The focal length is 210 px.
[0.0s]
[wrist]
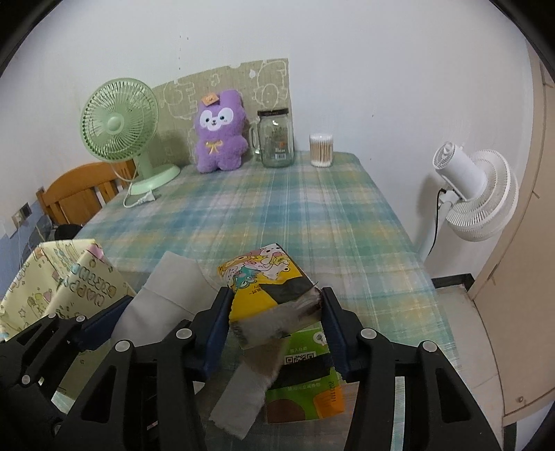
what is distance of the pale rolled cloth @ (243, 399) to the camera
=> About 4.4 in.
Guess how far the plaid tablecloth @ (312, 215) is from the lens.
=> About 12.5 in.
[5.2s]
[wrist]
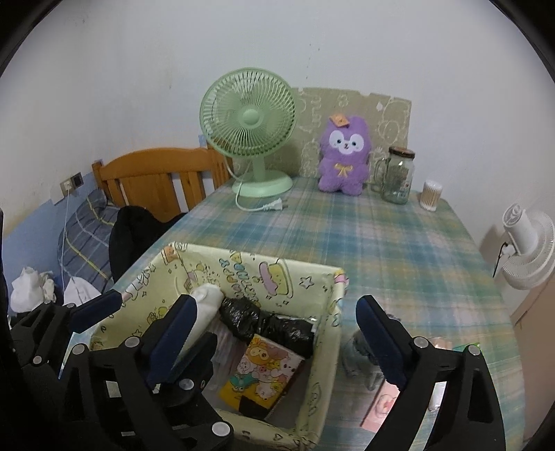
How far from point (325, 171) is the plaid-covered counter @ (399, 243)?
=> About 10.5 in.
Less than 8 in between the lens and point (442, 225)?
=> No.
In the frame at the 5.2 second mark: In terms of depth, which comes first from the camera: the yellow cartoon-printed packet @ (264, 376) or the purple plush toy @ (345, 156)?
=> The yellow cartoon-printed packet.
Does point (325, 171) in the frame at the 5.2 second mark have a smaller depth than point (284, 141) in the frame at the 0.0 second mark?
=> No.
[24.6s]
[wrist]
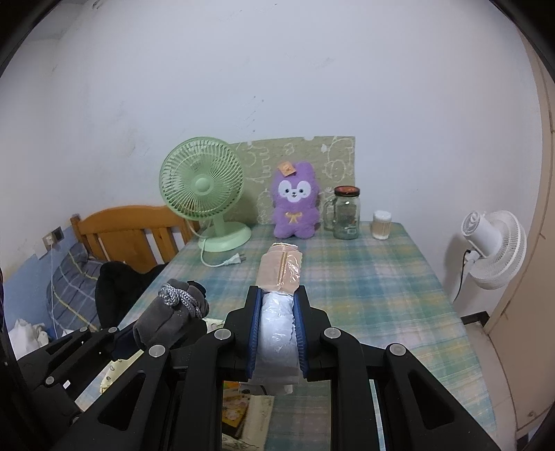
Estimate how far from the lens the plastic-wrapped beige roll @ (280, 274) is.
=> About 4.6 in.
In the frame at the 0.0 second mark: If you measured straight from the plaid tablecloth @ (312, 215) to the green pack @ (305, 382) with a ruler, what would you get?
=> About 9.4 in.
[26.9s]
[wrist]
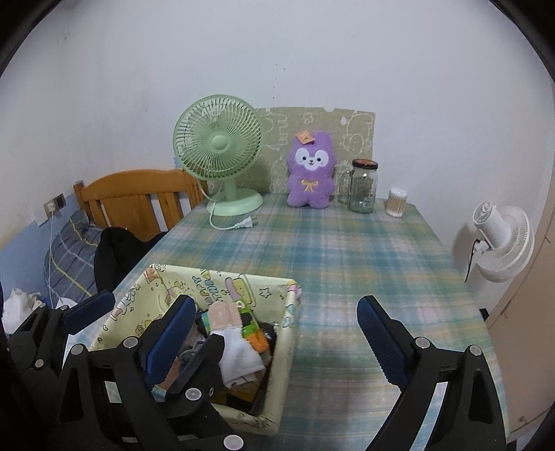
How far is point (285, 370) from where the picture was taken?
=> About 5.8 in.
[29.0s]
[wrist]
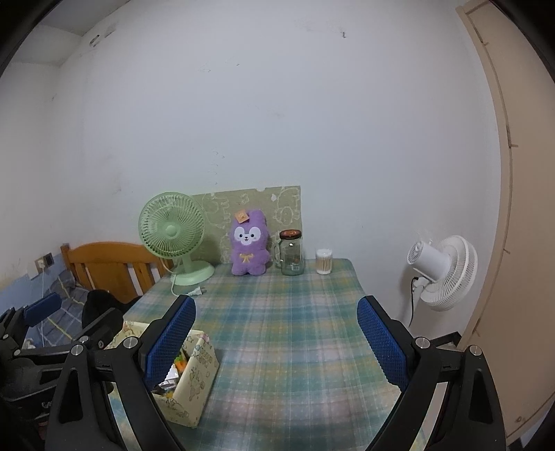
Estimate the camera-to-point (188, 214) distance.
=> About 23.6 in.
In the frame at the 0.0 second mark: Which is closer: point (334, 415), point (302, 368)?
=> Point (334, 415).
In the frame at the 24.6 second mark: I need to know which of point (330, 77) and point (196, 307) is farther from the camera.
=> Point (330, 77).
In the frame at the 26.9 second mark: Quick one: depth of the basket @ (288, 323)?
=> About 7.1 in.
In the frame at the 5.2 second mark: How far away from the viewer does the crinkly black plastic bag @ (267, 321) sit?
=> About 8.3 in.
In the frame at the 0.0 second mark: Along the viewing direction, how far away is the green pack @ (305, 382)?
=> About 4.8 in.
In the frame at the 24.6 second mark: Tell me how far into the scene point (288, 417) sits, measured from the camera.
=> About 8.1 in.
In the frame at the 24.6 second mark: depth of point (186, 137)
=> About 24.2 in.
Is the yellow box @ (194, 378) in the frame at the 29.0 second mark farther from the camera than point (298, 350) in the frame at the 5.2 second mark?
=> Yes.
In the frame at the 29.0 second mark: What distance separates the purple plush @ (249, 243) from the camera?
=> About 27.7 in.
